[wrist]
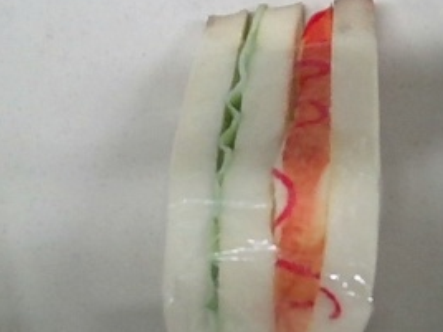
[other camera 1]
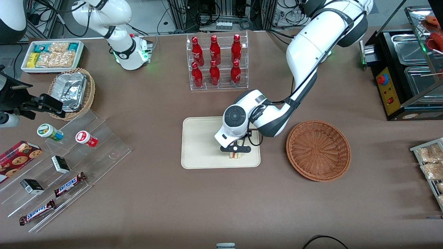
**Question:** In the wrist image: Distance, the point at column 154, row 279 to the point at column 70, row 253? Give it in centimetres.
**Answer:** Around 2.9 centimeters.

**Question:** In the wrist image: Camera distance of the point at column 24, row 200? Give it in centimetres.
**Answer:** Around 21.8 centimeters.

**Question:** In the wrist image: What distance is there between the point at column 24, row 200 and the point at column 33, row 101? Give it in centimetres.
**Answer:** Around 3.3 centimeters.

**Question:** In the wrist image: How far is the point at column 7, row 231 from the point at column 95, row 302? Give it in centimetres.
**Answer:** Around 3.7 centimeters.

